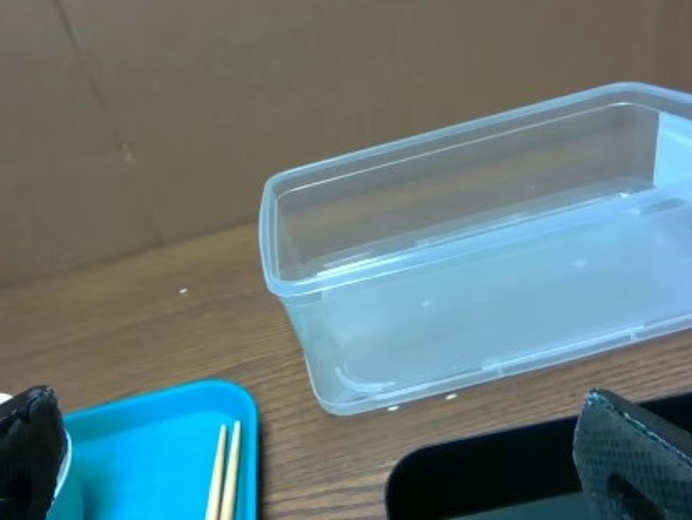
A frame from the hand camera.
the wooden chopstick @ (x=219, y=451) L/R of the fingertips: left
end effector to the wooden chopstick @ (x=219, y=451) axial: 17.0 cm
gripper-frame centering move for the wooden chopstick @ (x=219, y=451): left 6.1 cm, down 19.7 cm
